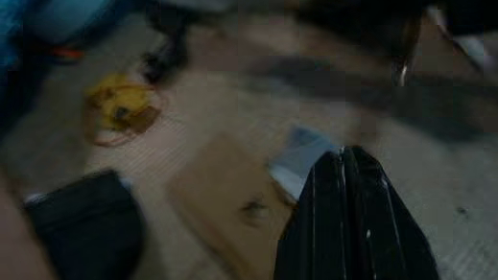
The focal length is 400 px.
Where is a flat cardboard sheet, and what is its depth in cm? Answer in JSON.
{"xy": [233, 222], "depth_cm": 18.1}
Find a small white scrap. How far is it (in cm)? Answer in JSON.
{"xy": [301, 156], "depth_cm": 19.2}
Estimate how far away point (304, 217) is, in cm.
8.2
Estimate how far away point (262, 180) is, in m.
0.19
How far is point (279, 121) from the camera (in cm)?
22.1
